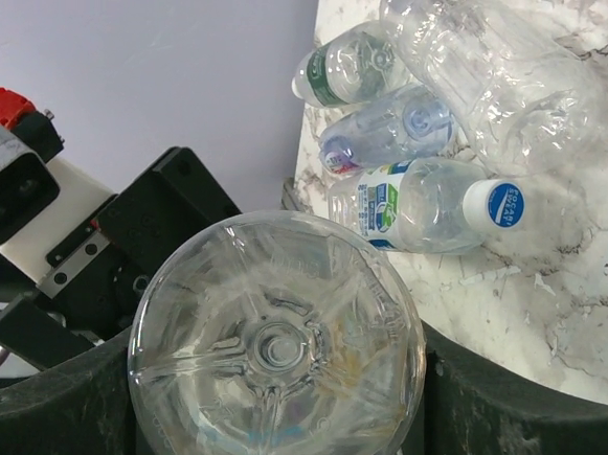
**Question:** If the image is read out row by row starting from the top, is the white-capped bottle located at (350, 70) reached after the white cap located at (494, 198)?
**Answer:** no

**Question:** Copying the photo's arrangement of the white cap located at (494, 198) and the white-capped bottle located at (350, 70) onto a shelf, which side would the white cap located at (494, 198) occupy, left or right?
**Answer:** right

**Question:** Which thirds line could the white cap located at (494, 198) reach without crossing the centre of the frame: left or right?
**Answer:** right

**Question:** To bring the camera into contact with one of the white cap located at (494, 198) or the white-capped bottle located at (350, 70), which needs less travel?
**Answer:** the white cap

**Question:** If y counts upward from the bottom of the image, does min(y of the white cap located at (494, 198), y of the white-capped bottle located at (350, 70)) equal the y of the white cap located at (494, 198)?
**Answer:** yes

